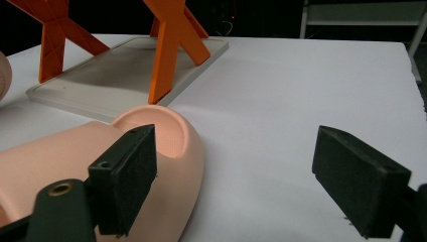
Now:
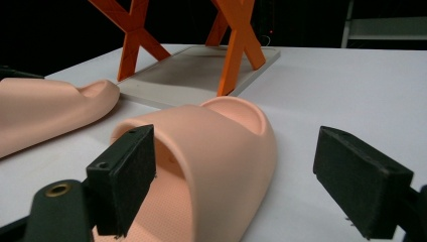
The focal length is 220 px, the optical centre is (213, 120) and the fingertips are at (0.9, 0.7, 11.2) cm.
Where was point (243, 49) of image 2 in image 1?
[178, 44]
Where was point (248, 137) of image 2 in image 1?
[160, 162]
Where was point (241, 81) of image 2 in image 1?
[180, 80]
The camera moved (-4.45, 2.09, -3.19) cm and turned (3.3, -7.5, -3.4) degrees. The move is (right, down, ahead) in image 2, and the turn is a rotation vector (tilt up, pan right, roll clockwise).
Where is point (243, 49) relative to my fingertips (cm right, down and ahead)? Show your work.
In image 1: (178, 44)
Lens distortion: small
With the camera's turn undone = (178, 44) rotated by (-3.3, 7.5, 3.4) degrees = (211, 58)
Disparity in x = 211 - 243 = -32 px
Pixels from centre = 211 - 213 = -2 px
Depth = (focal length * move right - pixels from centre * move ahead) / disparity = (220 * (-4.45) - (-2) * (-3.19)) / (-32) = (-979 - 6.38) / (-32) = -985.38 / (-32) = 30.8 cm
Right of the camera = (x - centre x) * depth / focal length = (243 - 213) * 30.8 / 220 = 4.2 cm
Down from the camera = (y - centre y) * depth / focal length = (49 - 120) * 30.8 / 220 = -9.9 cm
From the fingertips = (right, down, depth) - fingertips = (4.2, -9.9, 30.8) - (0.9, 0.7, 11.2) = (3.3, -10.6, 19.6) cm
Is that point where the fingertips would close? no
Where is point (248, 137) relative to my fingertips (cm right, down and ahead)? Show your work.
In image 1: (160, 162)
Lens distortion: small
With the camera's turn undone = (160, 162) rotated by (-3.3, 7.5, 3.4) degrees = (187, 172)
Disparity in x = 187 - 248 = -61 px
Pixels from centre = 187 - 213 = -26 px
Depth = (focal length * move right - pixels from centre * move ahead) / disparity = (220 * (-4.45) - (-26) * (-3.19)) / (-61) = (-979 - 82.94) / (-61) = -1061.94 / (-61) = 17.4 cm
Right of the camera = (x - centre x) * depth / focal length = (248 - 213) * 17.4 / 220 = 2.8 cm
Down from the camera = (y - centre y) * depth / focal length = (137 - 120) * 17.4 / 220 = 1.3 cm
From the fingertips = (right, down, depth) - fingertips = (2.8, 1.3, 17.4) - (0.9, 0.7, 11.2) = (1.9, 0.6, 6.2) cm
Is that point where the fingertips would close? no
